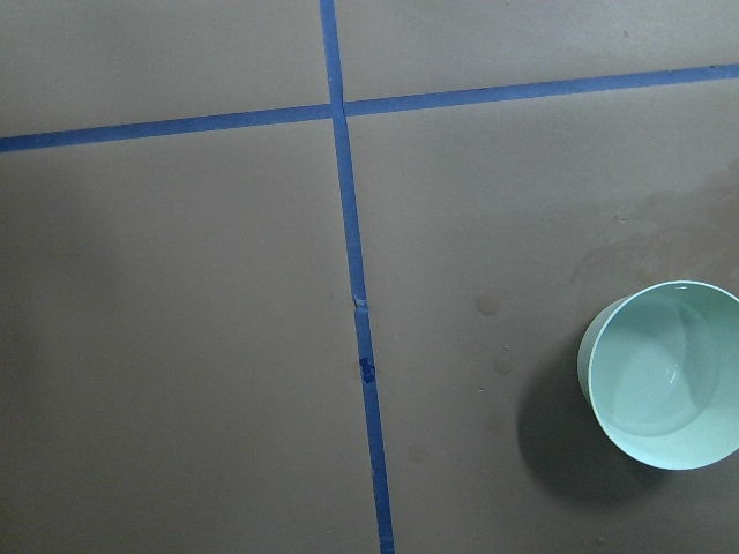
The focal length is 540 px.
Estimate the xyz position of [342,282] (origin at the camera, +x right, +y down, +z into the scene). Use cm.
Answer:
(-1.9, 0.1, 37.0)

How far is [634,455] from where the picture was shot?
0.343 meters

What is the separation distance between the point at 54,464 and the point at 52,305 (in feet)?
0.358

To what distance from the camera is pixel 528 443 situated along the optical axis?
0.377 m

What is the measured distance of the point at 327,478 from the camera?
37.2 cm

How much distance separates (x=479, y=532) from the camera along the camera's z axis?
0.377 metres

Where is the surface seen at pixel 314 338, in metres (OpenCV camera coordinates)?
(-0.038, 0.040, 0.370)

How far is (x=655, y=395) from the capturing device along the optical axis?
37.3cm

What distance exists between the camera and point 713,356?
14.56 inches

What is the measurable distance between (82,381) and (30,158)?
154mm

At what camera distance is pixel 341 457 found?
37.2 cm

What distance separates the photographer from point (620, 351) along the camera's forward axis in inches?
14.67

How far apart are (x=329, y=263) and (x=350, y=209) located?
0.040 metres

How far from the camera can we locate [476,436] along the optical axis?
0.375 m

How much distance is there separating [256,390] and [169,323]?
75mm

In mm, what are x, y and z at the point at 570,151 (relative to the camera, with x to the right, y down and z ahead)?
(139, -89, 373)

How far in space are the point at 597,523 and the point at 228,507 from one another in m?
0.260

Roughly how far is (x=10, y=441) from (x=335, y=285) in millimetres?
245
